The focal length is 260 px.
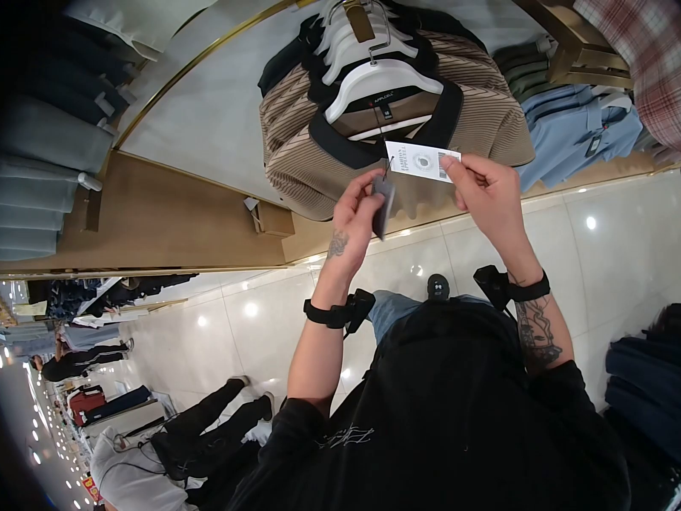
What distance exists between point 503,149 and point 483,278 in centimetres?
33.1

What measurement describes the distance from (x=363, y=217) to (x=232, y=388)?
6.378 feet

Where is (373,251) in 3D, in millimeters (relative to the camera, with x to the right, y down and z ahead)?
(189, -23, 1504)

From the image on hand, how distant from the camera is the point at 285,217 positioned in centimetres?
149.6

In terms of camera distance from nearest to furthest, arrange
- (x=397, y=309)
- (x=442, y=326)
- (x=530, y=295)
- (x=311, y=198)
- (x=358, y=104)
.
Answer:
(x=530, y=295) < (x=358, y=104) < (x=442, y=326) < (x=311, y=198) < (x=397, y=309)

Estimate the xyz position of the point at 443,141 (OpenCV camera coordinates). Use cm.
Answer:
(14.9, -17.2, 34.2)

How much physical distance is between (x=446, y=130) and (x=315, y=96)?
8.01 inches

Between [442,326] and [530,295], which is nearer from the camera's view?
[530,295]

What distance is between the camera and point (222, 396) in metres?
1.572

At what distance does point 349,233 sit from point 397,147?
12.7 cm

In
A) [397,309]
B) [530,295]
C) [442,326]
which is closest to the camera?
[530,295]

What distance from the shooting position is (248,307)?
5.875ft

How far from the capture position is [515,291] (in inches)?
10.96

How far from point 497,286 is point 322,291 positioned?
0.771 ft

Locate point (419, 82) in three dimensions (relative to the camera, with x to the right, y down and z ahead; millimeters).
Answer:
(87, -211, 254)

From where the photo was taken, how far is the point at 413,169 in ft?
1.046

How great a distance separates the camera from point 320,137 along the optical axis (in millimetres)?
334

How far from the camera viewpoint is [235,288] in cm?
181.1

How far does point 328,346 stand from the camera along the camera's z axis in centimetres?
36.1

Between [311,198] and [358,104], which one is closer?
[358,104]

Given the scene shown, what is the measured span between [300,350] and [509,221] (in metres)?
0.327

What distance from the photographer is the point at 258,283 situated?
1.736 metres
